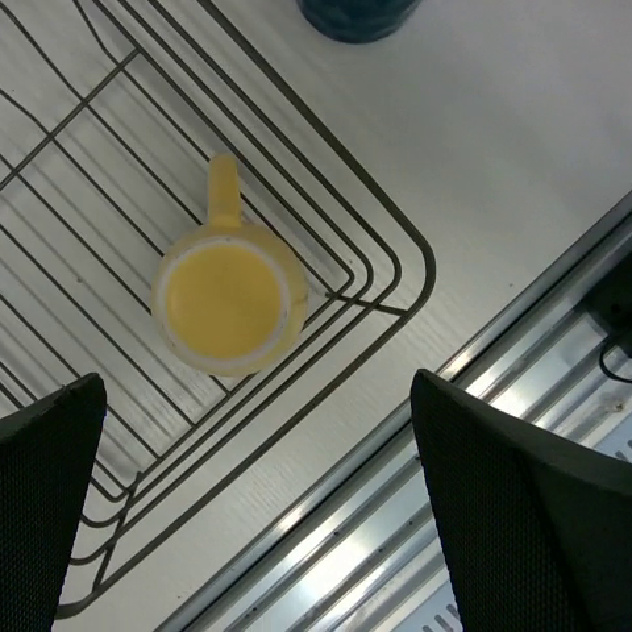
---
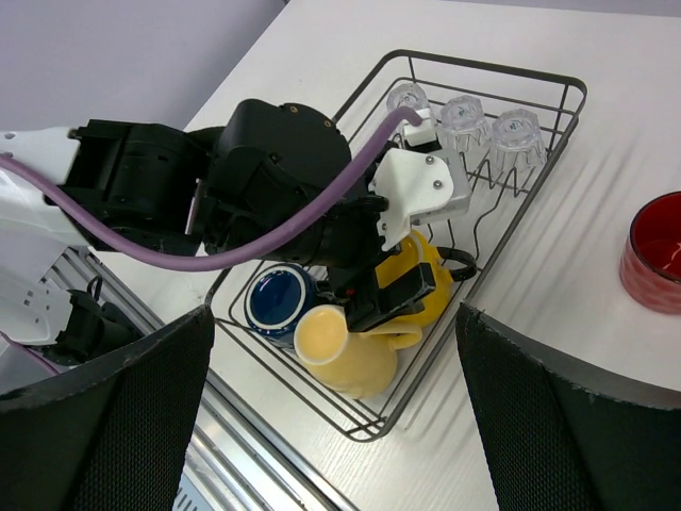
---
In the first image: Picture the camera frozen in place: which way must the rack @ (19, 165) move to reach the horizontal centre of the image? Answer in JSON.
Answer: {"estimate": "right"}
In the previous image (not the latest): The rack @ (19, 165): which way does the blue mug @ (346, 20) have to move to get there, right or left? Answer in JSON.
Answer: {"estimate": "left"}
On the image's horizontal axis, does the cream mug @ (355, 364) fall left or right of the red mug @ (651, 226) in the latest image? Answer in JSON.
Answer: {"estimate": "left"}
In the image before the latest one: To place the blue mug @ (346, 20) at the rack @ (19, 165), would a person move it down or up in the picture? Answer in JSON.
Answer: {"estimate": "down"}
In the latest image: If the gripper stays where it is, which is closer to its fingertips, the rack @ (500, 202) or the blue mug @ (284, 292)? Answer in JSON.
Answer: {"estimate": "blue mug"}
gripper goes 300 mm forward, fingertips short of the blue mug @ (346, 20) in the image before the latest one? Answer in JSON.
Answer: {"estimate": false}
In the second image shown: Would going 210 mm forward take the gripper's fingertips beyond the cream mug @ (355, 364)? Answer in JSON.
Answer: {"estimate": true}
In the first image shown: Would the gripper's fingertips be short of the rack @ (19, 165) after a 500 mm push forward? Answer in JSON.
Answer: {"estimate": false}
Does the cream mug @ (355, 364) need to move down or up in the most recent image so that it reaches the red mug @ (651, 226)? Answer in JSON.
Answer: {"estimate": "up"}
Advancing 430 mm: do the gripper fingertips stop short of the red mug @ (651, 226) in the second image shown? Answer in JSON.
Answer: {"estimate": false}
